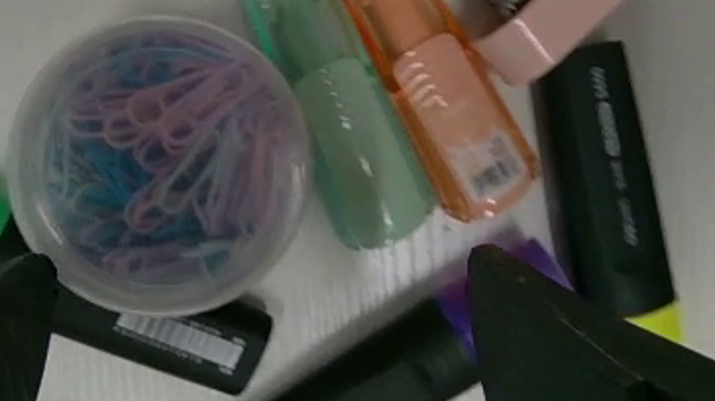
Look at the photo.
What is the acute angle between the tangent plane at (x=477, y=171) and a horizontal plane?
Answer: 2 degrees
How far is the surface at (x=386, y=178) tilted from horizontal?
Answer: 7 degrees
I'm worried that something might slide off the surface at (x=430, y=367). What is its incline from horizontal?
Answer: 7 degrees
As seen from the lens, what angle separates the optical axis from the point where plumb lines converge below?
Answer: 15 degrees
